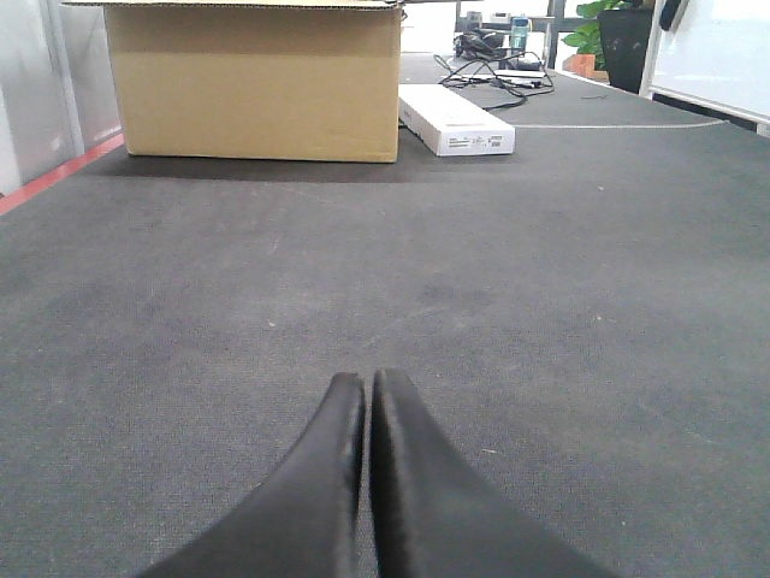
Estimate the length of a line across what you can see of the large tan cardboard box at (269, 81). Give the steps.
Real size ≈ 43.6 cm
Opposite edges: (114, 81), (397, 81)
Size in pixels = 397 − 114 = 283 px
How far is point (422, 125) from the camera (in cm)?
123.7
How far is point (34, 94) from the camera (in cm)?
86.1
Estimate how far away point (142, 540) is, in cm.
28.2
